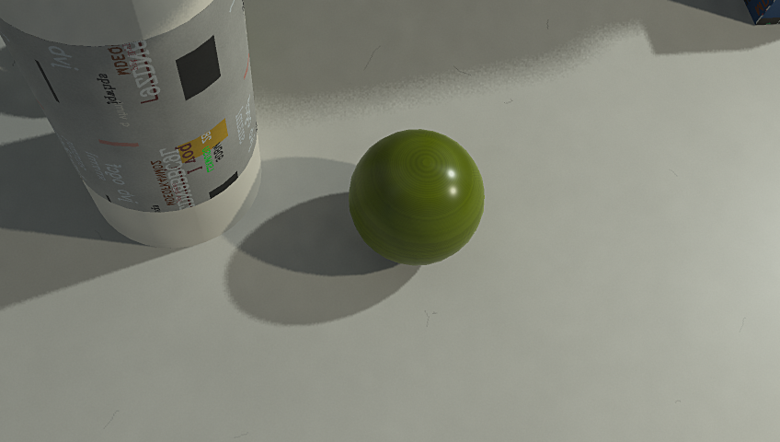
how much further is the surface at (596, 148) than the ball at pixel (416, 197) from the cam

10 cm.

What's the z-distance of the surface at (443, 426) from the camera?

34 cm.

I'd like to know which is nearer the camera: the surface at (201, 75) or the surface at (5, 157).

The surface at (201, 75).

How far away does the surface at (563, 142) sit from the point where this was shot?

42 cm.

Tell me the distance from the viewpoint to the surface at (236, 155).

33 cm.

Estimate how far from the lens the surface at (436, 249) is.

33 cm.

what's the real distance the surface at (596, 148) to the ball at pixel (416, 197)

15 cm.

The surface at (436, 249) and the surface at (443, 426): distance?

8 cm.

